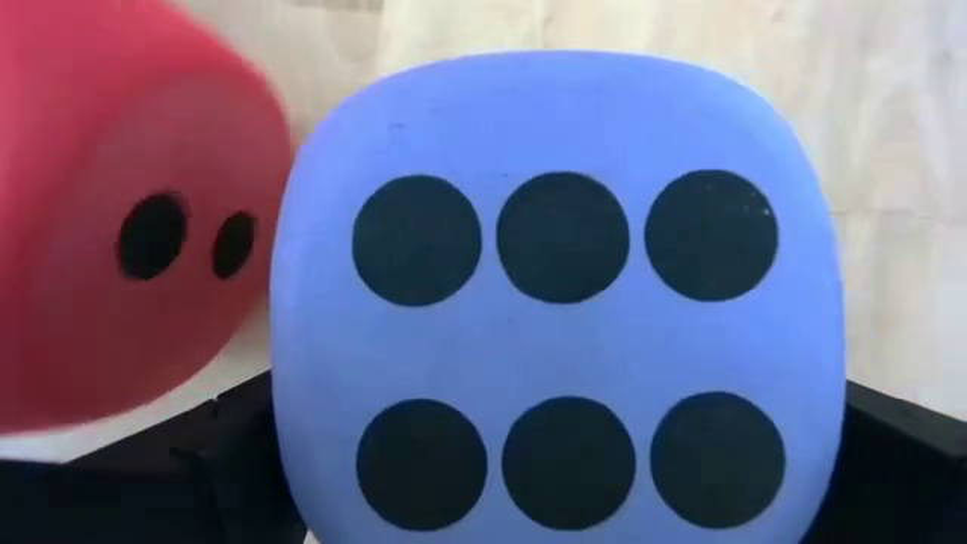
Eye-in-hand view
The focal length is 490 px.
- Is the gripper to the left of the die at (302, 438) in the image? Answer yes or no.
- no
